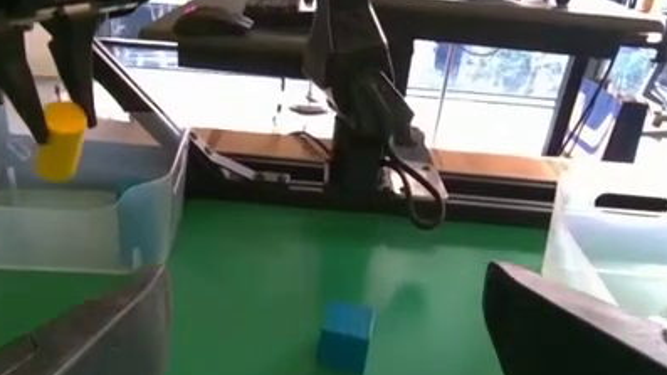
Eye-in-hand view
Query: Estimate the real-world distance between the blue cube at pixel x=346, y=337 and the spot at x=234, y=204. (Unit: millimeters)
Result: Roughly 223 mm in a straight line.
Query: How far back from the lens is the spot at x=504, y=81? (Unit: millimeters)
Result: About 3209 mm from the camera.
Query: Estimate depth: the blue cube at pixel x=346, y=337. (Unit: millimeters)
Result: Depth: 327 mm.
Query: I wonder if the spot at x=471, y=315 is further away from the camera than the spot at x=516, y=137. (yes/no)
Result: No
Query: When you look at this picture and think about how far things are from the camera, which would you say is nearer, the spot at x=234, y=204 or the spot at x=93, y=105?
Result: The spot at x=93, y=105, I think.
Query: From the camera's point of view, is the spot at x=593, y=170 or the spot at x=41, y=231 farther away?
Result: It's the spot at x=593, y=170.
